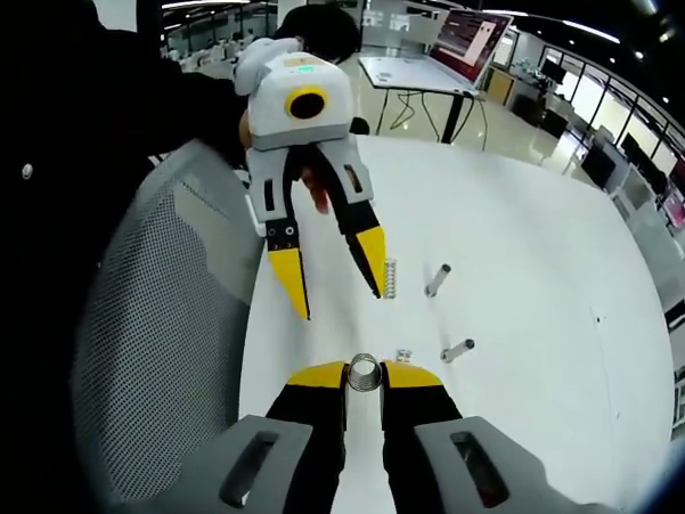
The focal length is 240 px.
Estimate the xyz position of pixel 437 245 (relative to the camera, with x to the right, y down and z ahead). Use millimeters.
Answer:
(138, -17, 336)

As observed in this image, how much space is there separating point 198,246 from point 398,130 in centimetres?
224.5

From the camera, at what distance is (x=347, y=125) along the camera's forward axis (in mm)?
159

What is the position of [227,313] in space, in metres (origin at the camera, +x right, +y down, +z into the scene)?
(-0.146, 0.071, 0.276)

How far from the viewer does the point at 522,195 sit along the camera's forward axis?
0.425 m

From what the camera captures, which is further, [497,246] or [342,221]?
[497,246]

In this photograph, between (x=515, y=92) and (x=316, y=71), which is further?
(x=515, y=92)

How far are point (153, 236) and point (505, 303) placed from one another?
1.437ft

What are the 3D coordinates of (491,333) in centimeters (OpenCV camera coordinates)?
(19.0, 9.8, 25.6)

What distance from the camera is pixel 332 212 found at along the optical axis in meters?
0.370

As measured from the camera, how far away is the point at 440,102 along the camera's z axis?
2881 millimetres

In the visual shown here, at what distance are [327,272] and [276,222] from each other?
159 millimetres

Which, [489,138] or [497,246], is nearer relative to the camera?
[497,246]

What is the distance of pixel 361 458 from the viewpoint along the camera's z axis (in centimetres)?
18.1

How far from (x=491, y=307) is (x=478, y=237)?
124 mm

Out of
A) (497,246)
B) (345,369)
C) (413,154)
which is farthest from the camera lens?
(413,154)

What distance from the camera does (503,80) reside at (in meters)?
3.056

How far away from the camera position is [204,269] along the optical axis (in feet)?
0.828

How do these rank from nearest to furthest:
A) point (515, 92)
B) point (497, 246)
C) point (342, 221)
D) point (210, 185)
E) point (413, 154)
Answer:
point (342, 221) < point (210, 185) < point (497, 246) < point (413, 154) < point (515, 92)

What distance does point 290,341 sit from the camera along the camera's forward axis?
0.842 feet

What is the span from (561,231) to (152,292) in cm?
69.7

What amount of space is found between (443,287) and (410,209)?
0.147 meters

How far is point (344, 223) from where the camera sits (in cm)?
17.0
